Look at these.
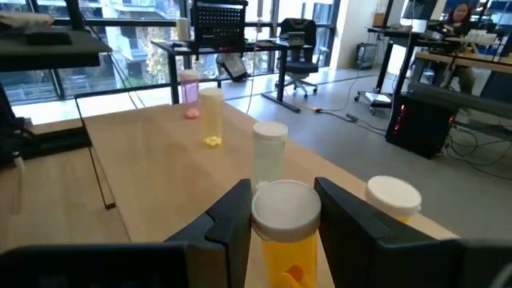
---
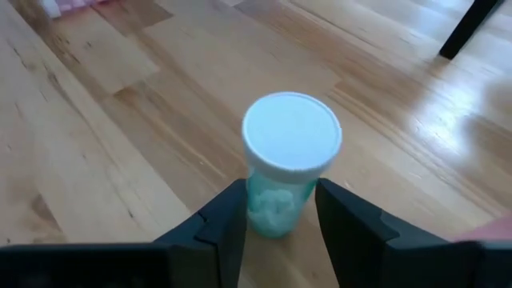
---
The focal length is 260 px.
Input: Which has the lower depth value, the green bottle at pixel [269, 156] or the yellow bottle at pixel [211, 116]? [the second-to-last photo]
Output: the green bottle
